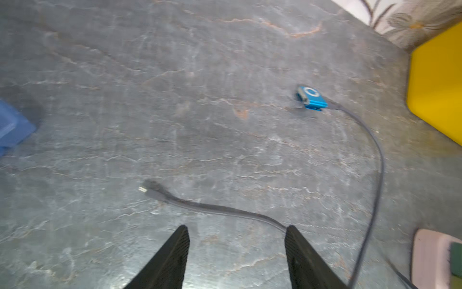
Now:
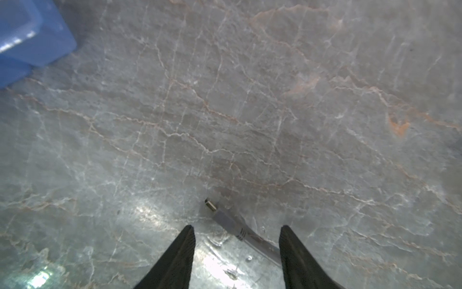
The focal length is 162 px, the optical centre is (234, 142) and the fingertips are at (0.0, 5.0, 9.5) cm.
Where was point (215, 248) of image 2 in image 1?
[155, 216]
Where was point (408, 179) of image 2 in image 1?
[258, 138]
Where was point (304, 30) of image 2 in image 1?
[173, 82]
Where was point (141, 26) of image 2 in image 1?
[76, 106]
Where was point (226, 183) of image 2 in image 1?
[152, 175]
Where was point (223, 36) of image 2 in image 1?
[128, 97]
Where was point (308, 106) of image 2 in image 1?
[188, 118]
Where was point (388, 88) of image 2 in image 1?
[229, 97]
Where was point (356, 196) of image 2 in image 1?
[232, 156]
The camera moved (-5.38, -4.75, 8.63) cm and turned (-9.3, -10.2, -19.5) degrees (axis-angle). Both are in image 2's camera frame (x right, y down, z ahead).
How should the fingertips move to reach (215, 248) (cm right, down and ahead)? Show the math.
Same point in image 1: (155, 216)
Lens distortion: small
Corrected for the turn = (155, 216) rotated by (9.3, 10.2, 19.5) degrees = (177, 161)
Shift in y = 161 − 248 = -87 px
Pixels from centre = 161 − 142 = 19 px
Depth = (focal length × move down − pixels from centre × move ahead) ÷ shift = (162 × (-4.75) − 19 × 8.63) ÷ (-87) = (-769.5 − 163.97) ÷ (-87) = -933.47 ÷ (-87) = 10.7 cm
Right of the camera ≈ -1.3 cm
Down from the camera ≈ 6.6 cm
From the fingertips = (right, down, depth) − fingertips = (-1.3, 6.6, 10.7) − (0.0, 5.0, 9.5) = (-1.3, 1.6, 1.2) cm
Is that point where the fingertips would close? no
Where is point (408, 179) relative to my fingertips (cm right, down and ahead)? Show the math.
Same point in image 1: (258, 138)
Lens distortion: small
Corrected for the turn = (258, 138) rotated by (9.3, 10.2, 19.5) degrees = (293, 125)
Shift in x = 293 − 408 = -115 px
Pixels from centre = 293 − 234 = 59 px
Depth = (focal length × move right − pixels from centre × move ahead) ÷ shift = (162 × (-5.38) − 59 × 8.63) ÷ (-115) = (-871.56 − 509.17) ÷ (-115) = -1380.73 ÷ (-115) = 12.0 cm
Right of the camera ≈ 12.9 cm
Down from the camera ≈ 2.5 cm
From the fingertips = (right, down, depth) − fingertips = (12.9, 2.5, 12.0) − (0.0, 5.0, 9.5) = (12.9, -2.5, 2.5) cm
Is that point where the fingertips would close? no
